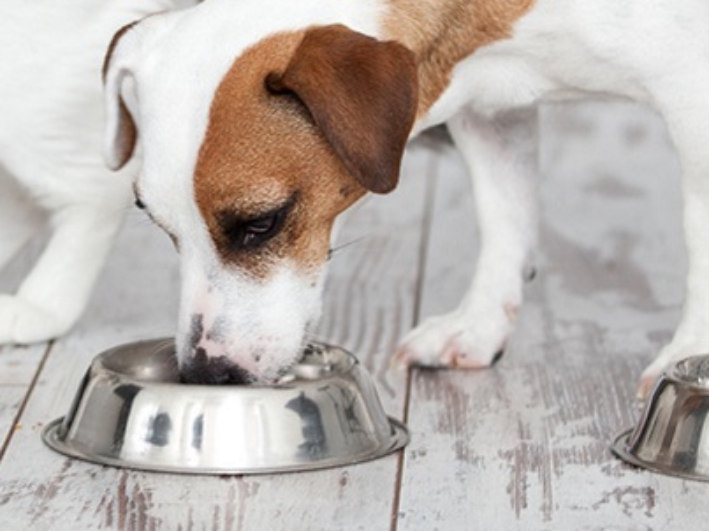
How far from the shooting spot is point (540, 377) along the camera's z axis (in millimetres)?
2795

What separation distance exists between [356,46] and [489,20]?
0.27 metres

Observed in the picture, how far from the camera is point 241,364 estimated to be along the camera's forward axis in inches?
95.3

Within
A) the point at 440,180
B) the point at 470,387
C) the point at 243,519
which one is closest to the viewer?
the point at 243,519

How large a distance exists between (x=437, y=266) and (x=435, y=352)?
469 mm

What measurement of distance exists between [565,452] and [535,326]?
1.55 feet

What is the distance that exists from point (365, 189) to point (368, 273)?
0.86 m

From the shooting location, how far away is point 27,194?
3.08 m

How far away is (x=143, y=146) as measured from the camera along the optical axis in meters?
2.40

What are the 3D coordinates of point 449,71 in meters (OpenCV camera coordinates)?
(0.10, -0.21, 2.52)

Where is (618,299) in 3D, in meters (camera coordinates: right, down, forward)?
(0.34, 0.04, 3.10)

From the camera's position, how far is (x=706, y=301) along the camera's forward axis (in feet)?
8.78

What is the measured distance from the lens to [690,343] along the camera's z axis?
2677 millimetres

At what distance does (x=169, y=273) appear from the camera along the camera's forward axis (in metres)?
3.24

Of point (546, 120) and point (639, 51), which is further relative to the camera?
point (546, 120)

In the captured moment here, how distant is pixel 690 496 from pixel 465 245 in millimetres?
1035

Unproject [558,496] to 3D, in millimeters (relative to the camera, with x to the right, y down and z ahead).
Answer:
(204, 231, 2407)

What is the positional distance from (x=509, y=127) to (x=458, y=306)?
0.96ft

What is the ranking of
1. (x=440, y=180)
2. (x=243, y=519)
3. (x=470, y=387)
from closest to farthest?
(x=243, y=519) < (x=470, y=387) < (x=440, y=180)

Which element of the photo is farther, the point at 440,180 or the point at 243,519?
the point at 440,180

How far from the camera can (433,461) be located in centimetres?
251

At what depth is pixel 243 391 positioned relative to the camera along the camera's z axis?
2.44m
